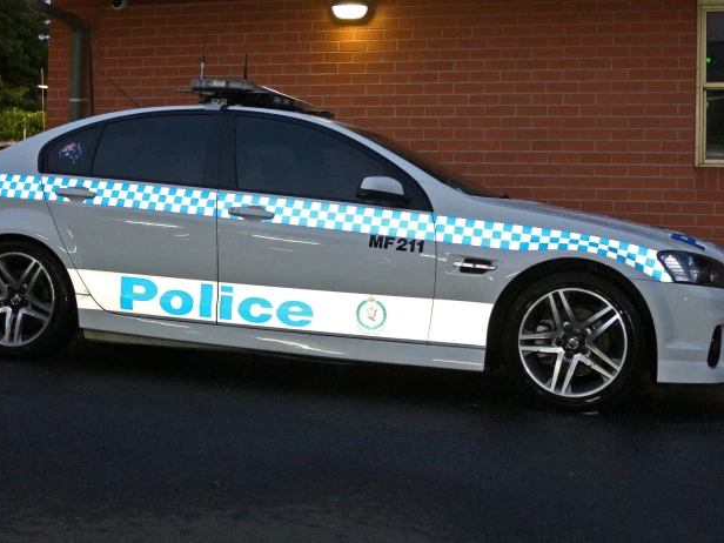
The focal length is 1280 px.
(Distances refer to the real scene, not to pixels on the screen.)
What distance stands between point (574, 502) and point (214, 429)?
68.6 inches

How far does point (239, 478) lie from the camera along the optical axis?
15.5 ft

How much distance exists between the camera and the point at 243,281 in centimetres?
664

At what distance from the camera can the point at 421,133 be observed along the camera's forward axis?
10.1 metres

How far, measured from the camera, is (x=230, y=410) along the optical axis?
606 centimetres

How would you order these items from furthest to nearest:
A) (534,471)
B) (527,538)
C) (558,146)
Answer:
(558,146), (534,471), (527,538)

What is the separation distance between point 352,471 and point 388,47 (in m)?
5.94

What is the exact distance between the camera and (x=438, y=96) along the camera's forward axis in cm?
1012

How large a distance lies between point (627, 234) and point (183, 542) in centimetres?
317

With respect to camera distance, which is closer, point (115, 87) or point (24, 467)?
point (24, 467)

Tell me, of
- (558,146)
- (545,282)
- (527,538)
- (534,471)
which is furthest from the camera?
(558,146)

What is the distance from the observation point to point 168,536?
3.99m

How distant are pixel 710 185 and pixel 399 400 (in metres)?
4.05

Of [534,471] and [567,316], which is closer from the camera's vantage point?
[534,471]

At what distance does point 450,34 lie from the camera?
10.1m

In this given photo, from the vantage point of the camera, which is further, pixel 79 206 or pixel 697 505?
pixel 79 206

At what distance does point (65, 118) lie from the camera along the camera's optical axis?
1104 centimetres

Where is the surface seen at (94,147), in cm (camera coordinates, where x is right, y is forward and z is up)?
(-150, 713, 69)

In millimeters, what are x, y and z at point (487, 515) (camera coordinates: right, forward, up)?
(426, 4359, -831)

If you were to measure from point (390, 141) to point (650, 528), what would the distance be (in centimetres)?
336

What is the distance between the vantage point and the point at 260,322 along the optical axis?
6610 mm

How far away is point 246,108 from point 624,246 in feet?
7.20

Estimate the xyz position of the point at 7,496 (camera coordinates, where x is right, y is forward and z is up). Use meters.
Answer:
(-1.22, 4.40, -0.78)
